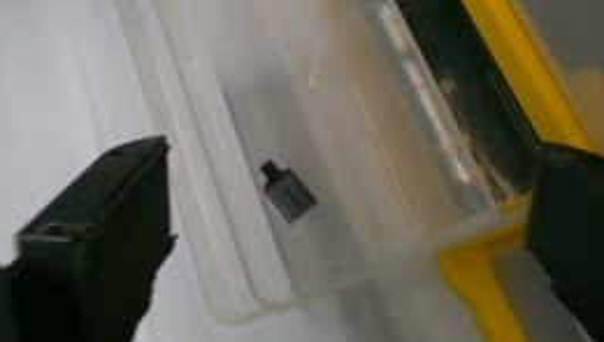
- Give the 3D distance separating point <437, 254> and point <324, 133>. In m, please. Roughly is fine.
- approx 0.08 m
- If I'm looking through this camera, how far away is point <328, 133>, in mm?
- 247 mm from the camera.
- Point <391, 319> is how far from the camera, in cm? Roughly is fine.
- Roughly 23 cm from the viewpoint.
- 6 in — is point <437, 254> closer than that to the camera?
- No
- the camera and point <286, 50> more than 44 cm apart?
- No
